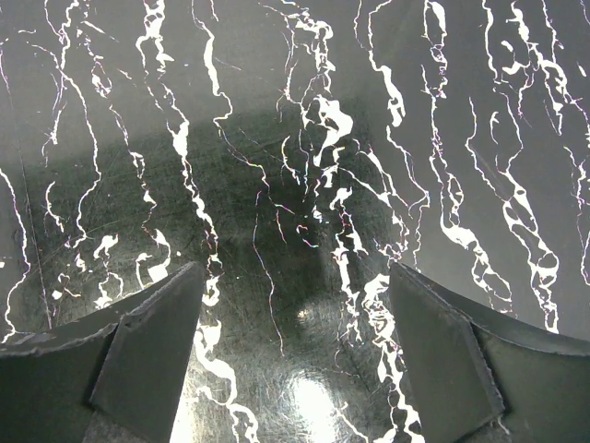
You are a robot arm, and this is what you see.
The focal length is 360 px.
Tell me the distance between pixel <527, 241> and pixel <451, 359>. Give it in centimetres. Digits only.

25.9

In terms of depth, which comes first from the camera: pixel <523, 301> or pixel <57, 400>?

pixel <57, 400>

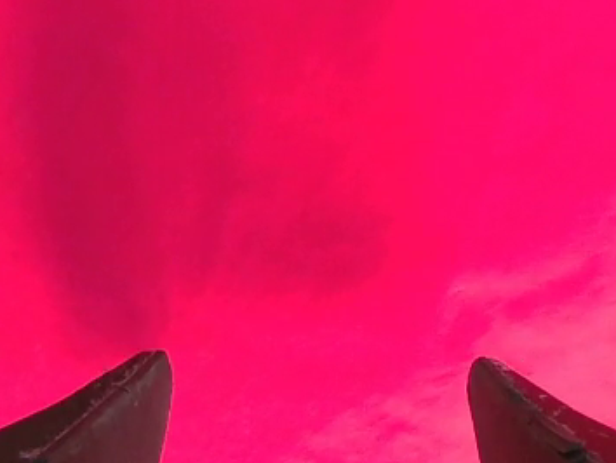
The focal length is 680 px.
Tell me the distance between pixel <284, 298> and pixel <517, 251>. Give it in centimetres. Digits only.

5.9

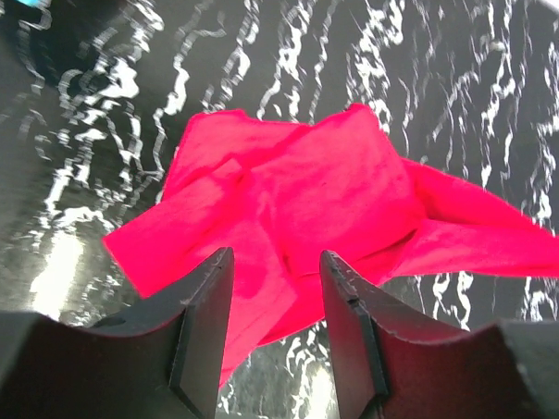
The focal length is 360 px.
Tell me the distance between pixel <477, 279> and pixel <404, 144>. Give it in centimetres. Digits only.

20.8

